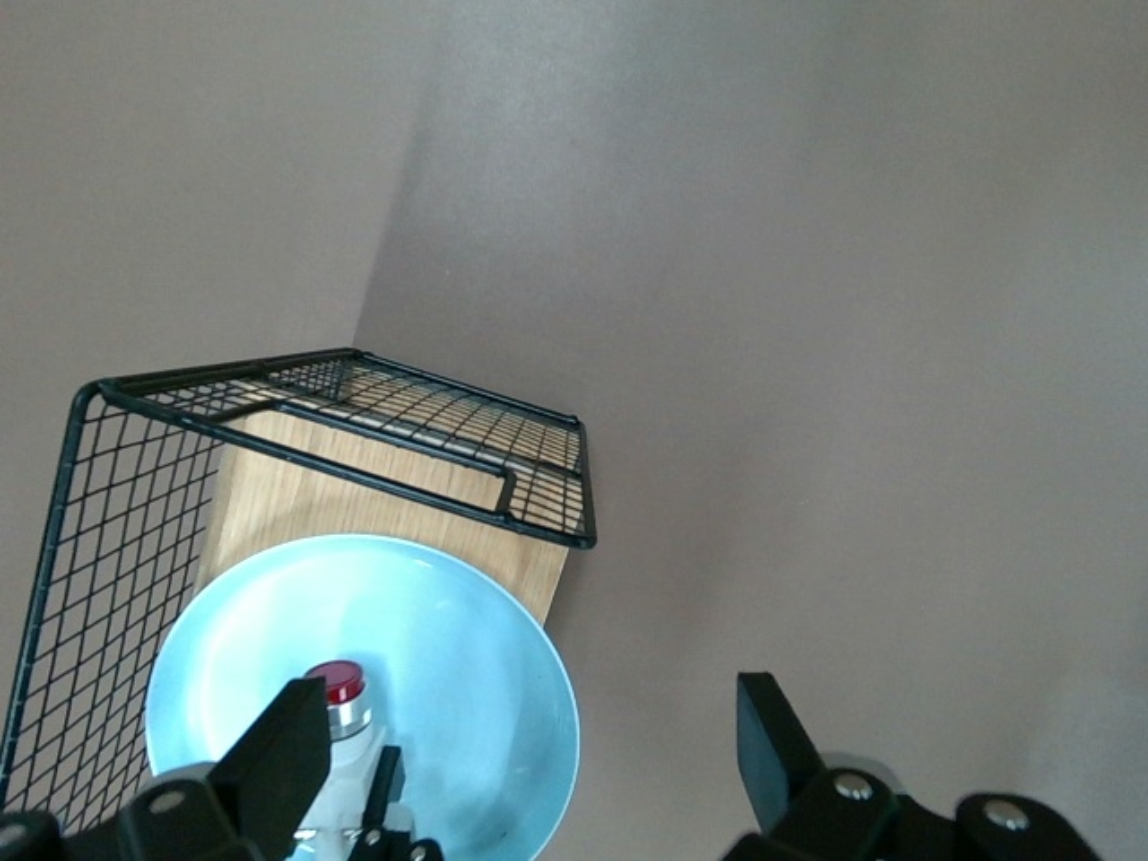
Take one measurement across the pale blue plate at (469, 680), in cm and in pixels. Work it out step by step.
Real size: about 17.5 cm
Edge pixels: (174, 624), (578, 744)
Size in the image = sqrt((578 - 174)^2 + (744 - 624)^2) = 421 px
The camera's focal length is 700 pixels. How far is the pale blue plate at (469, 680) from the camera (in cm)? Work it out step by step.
Depth = focal length * real size / size in the image = 700 * 17.5 / 421 = 29.1 cm
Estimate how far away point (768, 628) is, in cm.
48.2
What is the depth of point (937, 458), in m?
0.462
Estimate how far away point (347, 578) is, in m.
0.295
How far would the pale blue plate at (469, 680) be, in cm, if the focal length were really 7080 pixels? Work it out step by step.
Depth = focal length * real size / size in the image = 7080 * 17.5 / 421 = 294.3 cm
